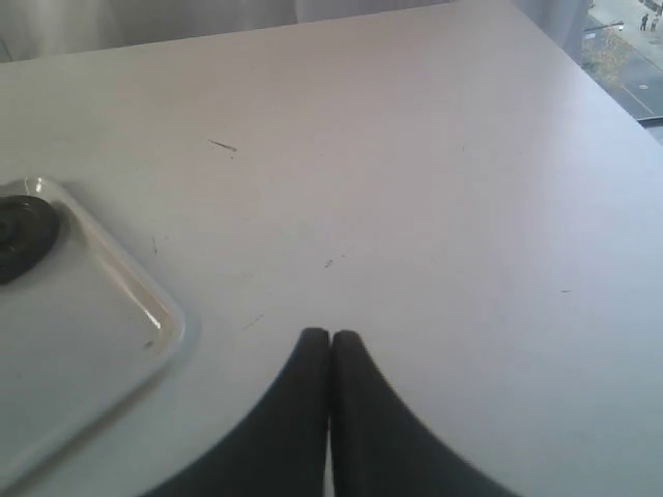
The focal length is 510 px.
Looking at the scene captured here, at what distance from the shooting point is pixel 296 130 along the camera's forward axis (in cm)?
43.9

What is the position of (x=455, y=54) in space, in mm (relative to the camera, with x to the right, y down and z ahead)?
(122, -171, 504)

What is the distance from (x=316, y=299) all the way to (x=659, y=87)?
1.94m

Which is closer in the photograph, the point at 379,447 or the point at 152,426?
the point at 379,447

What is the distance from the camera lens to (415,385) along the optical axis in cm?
25.2

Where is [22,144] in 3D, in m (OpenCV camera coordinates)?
(-0.288, -0.078, 0.482)

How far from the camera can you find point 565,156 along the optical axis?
369 millimetres

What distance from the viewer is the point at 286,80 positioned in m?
0.51

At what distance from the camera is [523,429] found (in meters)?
0.23

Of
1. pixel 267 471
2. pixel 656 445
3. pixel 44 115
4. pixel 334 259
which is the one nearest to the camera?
pixel 267 471

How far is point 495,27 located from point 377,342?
40.4 centimetres

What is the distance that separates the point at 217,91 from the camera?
513 millimetres

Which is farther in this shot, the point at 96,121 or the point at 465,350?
the point at 96,121

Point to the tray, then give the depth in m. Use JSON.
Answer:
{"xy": [94, 343], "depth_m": 0.299}

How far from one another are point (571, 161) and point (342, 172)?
0.16 meters

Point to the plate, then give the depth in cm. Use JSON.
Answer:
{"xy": [19, 236], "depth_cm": 35.3}

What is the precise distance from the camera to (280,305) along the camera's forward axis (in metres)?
0.30

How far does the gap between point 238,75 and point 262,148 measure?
14.8 cm

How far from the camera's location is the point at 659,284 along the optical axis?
0.913 feet
